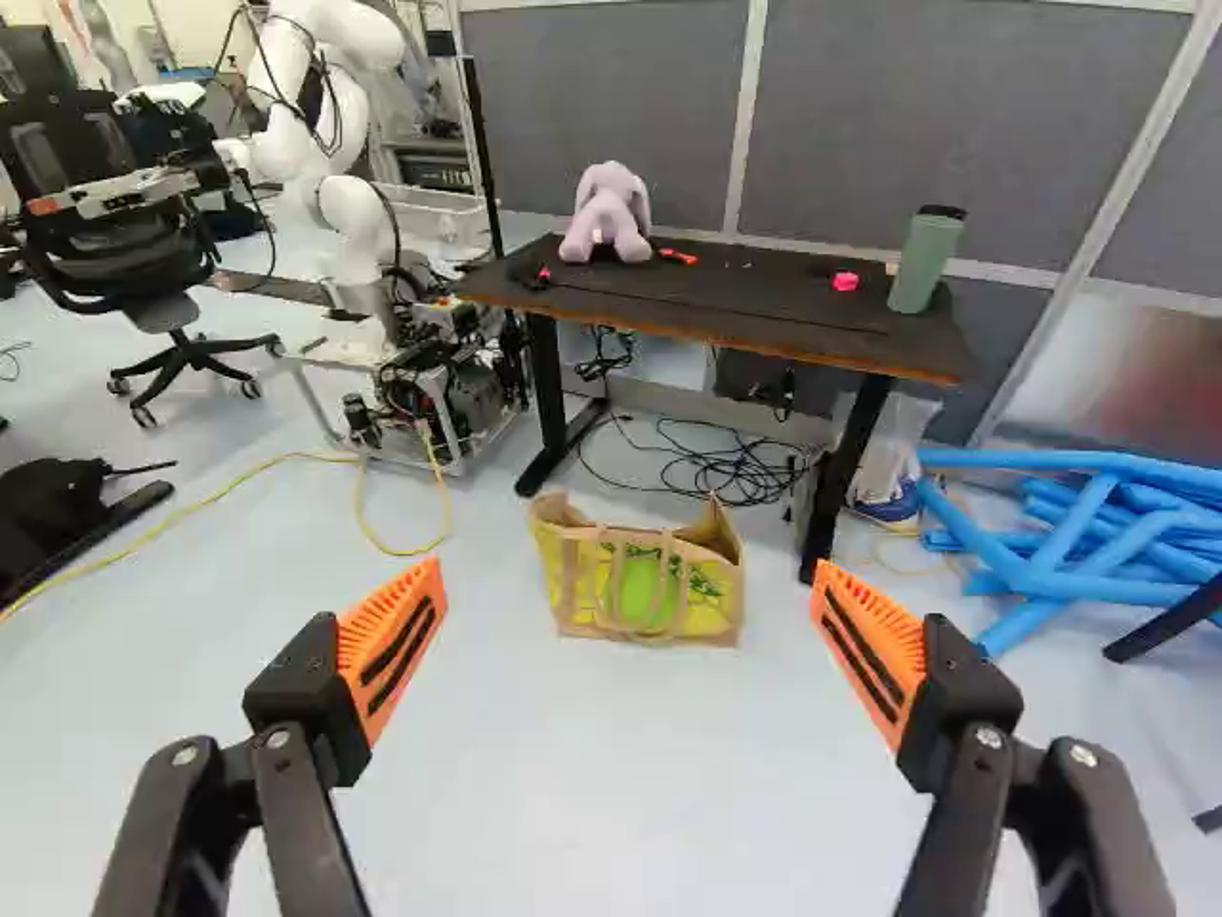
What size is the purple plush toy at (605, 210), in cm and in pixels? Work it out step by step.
Physical size ~ 20.2 cm
Endpoints: (605, 163), (605, 245)
Apparent size = 245 - 163 = 82 px
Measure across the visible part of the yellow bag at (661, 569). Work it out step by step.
Physical size ~ 46.1 cm
Endpoints: (543, 567), (742, 572)
Apparent size = sqrt((742 - 543)**2 + (572 - 567)**2) = 199 px
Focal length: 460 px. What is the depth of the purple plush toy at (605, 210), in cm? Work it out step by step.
Depth = focal length * physical size / apparent size = 460 * 20.2 / 82 = 113.3 cm
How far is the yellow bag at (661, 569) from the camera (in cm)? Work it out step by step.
Depth = focal length * physical size / apparent size = 460 * 46.1 / 199 = 106.6 cm
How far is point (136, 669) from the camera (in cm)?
104.0
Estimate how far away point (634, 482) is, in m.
1.531
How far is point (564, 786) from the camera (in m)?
0.870
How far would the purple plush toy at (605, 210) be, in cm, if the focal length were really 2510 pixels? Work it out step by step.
Depth = focal length * physical size / apparent size = 2510 * 20.2 / 82 = 618.3 cm
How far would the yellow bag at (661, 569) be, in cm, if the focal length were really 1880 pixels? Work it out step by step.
Depth = focal length * physical size / apparent size = 1880 * 46.1 / 199 = 435.5 cm
